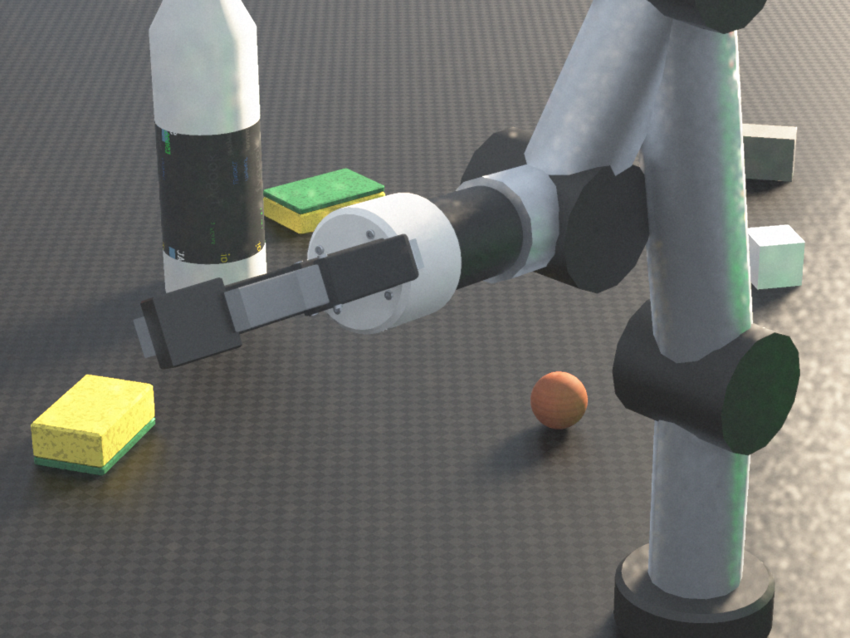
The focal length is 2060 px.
depth of the sponge seen at (x=93, y=424)
(Unit: m) Just the number.
1.49
distance from camera to the ball seen at (x=559, y=400) (m)? Just the number.
1.52
The block seen at (x=775, y=257) is how far from the camera (m)? Just the number.
1.77
Could you estimate how far the cube seen at (x=189, y=324) is from the camera (m)? Just the number.
0.91
I'd like the distance from the camera to the point at (x=582, y=410). (Unit: m) Just the number.
1.53
For the log: distance between the block seen at (x=775, y=257) and the ball seen at (x=559, y=400) (m)? Just the number.
0.34
Given the point at (x=245, y=247) and the point at (x=94, y=32), return the one closer to the camera.
point at (x=245, y=247)
Where along the depth axis is the point at (x=4, y=113), counting from the camera (m)? Just the number.
2.23
